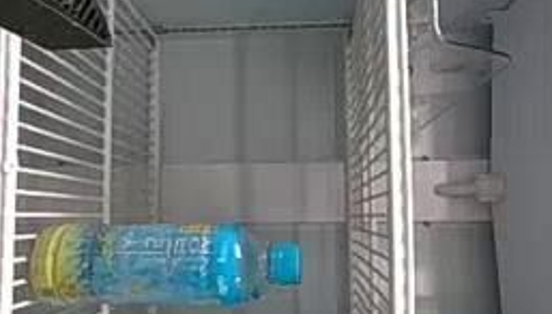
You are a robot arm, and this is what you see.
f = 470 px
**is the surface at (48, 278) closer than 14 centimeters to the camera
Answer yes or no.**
No.

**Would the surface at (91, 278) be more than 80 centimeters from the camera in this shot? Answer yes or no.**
No.

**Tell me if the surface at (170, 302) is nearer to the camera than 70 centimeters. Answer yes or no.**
Yes.

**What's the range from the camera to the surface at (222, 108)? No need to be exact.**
69 centimeters.

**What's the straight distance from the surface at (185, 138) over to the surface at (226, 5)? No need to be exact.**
20 centimeters.

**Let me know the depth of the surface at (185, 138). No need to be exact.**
69 centimeters.

